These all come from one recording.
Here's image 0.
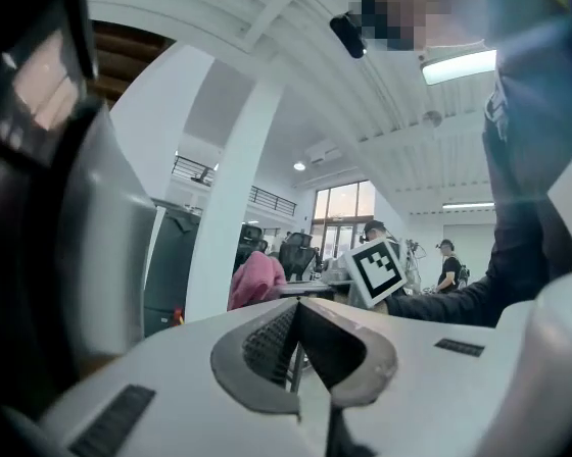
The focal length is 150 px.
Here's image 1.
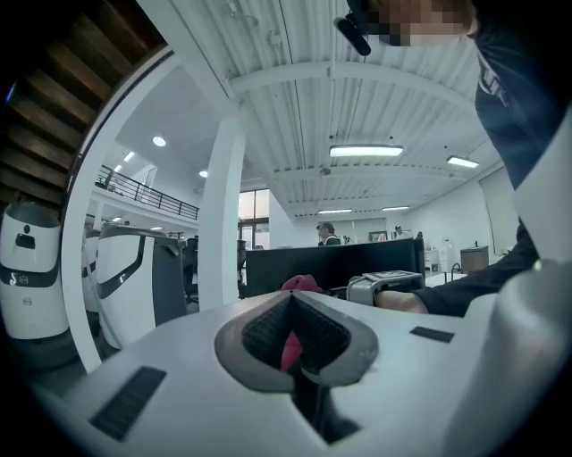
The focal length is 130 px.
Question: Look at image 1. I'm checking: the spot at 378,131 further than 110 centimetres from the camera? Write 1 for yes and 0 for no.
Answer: 1

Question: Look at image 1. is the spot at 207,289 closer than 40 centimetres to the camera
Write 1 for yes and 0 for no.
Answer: 0

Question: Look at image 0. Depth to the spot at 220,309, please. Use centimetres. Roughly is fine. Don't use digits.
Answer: Eighty-three centimetres.

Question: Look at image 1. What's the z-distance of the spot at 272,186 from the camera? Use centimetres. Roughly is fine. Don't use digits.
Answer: Three hundred two centimetres.

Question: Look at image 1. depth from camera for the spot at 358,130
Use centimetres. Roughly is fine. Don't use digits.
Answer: One hundred seventy centimetres.

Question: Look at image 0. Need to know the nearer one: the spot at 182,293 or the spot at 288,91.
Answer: The spot at 182,293.

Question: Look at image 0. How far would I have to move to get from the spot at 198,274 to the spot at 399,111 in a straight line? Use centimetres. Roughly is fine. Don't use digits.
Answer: Two hundred fifty centimetres.

